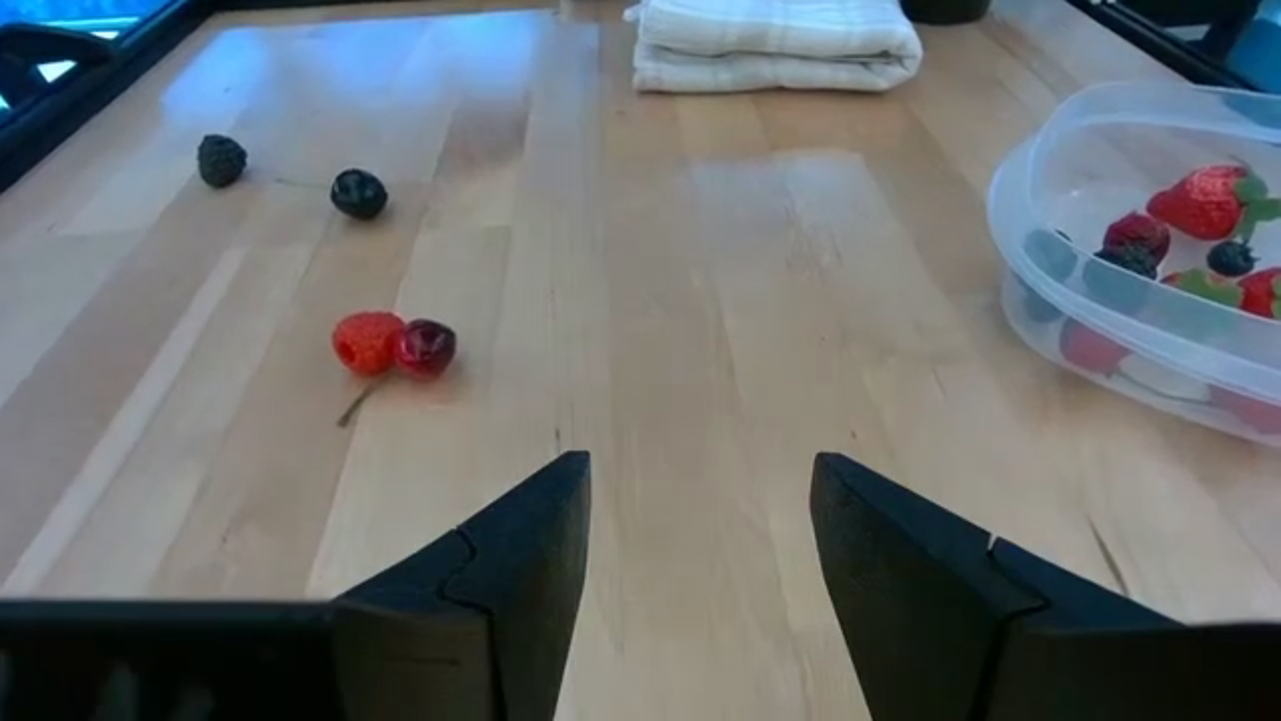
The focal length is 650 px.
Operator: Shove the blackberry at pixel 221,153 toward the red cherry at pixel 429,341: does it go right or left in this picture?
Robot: Right
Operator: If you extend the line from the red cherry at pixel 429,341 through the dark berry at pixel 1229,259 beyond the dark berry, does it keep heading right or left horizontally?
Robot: Right
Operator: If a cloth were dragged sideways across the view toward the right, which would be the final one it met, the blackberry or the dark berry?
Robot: The dark berry
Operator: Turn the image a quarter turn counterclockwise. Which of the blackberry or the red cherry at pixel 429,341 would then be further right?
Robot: The red cherry
